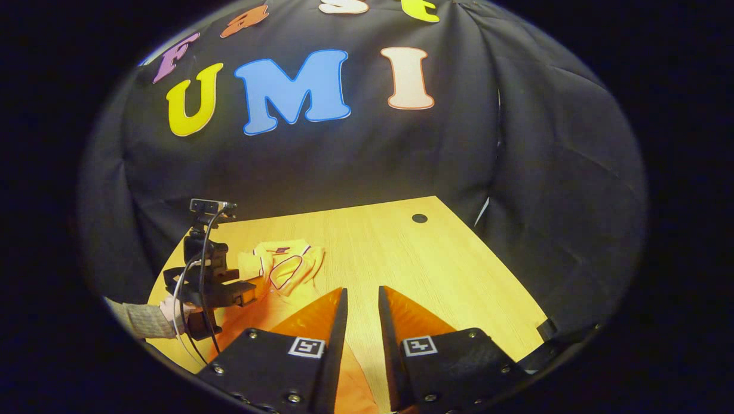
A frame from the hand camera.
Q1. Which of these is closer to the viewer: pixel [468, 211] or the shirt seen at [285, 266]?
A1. The shirt seen at [285, 266].

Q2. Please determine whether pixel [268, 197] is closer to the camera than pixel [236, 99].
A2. No.

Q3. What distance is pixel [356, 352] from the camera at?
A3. Approximately 232 millimeters.

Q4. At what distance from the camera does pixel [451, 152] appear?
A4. Approximately 664 millimeters.

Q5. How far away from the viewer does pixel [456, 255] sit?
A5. Approximately 441 millimeters.

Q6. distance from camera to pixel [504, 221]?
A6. Approximately 620 millimeters.

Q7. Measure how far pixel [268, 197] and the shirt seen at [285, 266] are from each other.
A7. Approximately 357 millimeters.

